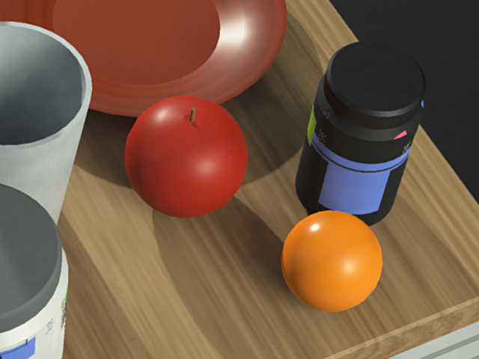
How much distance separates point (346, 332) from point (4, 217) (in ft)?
0.817

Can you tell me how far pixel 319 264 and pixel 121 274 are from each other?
4.63 inches

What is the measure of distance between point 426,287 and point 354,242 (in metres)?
0.078

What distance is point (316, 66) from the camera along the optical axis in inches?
41.96

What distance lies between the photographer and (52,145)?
860 millimetres

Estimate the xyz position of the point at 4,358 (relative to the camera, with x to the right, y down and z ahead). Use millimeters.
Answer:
(-107, 82, 762)

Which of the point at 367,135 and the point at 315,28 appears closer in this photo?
the point at 367,135

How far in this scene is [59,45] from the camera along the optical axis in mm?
899

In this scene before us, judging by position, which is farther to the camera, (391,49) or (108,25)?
(108,25)

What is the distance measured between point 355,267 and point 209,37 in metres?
0.223

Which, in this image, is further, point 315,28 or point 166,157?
point 315,28

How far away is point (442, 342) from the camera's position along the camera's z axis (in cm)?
175.7

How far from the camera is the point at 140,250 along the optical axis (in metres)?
0.960

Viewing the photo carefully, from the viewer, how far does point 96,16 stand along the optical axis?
41.85 inches

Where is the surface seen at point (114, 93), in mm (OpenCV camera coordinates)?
(-76, -52, 1016)

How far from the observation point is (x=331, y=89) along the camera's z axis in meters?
0.912

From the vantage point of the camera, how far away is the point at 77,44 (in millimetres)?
1046
